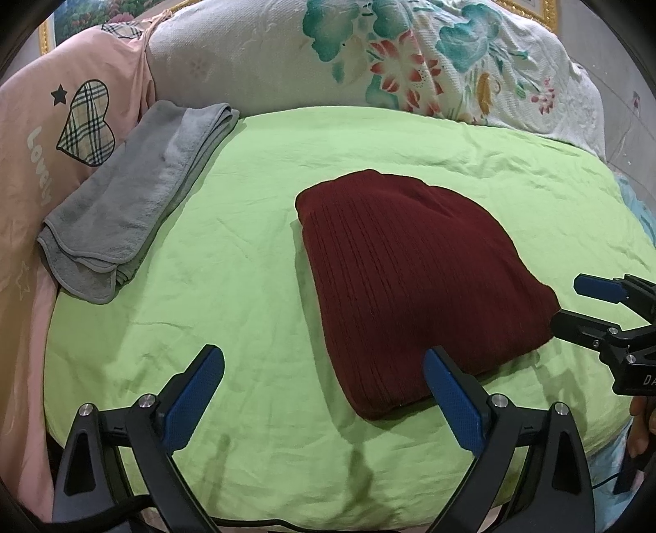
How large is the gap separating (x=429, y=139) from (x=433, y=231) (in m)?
0.353

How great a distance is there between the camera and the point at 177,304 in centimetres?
26.2

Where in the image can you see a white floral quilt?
(369, 58)

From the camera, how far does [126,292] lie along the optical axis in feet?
0.909

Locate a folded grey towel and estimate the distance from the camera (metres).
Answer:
(131, 201), 0.321 metres

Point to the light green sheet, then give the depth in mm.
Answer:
(230, 254), 304 mm

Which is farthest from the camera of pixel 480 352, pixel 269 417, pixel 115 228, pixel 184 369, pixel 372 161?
pixel 372 161

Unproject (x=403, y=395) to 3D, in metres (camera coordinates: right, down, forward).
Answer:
(0.053, 0.078, 0.147)

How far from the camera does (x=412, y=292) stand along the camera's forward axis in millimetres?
173

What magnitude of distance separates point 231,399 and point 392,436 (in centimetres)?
14.3

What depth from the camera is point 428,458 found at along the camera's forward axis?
157 mm

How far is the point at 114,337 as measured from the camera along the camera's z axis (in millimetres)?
234

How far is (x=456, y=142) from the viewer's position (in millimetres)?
434

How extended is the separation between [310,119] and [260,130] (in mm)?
111

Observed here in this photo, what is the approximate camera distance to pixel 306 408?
0.636 ft

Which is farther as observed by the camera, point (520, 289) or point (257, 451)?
point (520, 289)

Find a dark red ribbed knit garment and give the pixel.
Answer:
(414,283)

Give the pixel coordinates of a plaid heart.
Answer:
[65, 137]

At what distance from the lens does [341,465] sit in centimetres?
16.2

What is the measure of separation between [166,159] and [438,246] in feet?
1.557

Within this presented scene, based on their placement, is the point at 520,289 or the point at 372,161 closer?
the point at 520,289

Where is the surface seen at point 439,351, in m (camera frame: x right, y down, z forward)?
(0.054, 0.035, 0.105)
